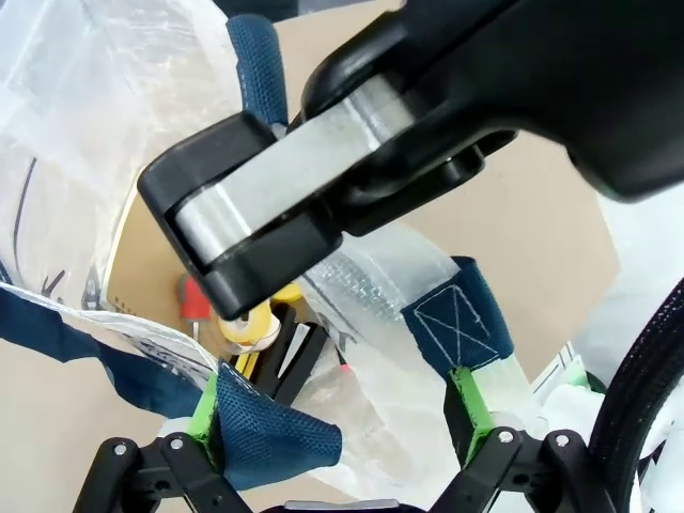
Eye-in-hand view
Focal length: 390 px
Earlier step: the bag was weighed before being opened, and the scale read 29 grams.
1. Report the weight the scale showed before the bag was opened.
29 grams
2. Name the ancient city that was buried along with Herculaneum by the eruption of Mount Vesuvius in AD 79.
Pompeii
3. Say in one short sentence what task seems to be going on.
A robot gripper seems to be handling the straps of an open bag with items inside.
4. Tell me whether the spot at (x=545, y=300) is closer to the camera than the point at pixel (x=193, y=304). Answer in JSON.
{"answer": false}
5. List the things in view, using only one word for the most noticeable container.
Bag
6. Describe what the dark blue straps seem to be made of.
Woven fabric webbing
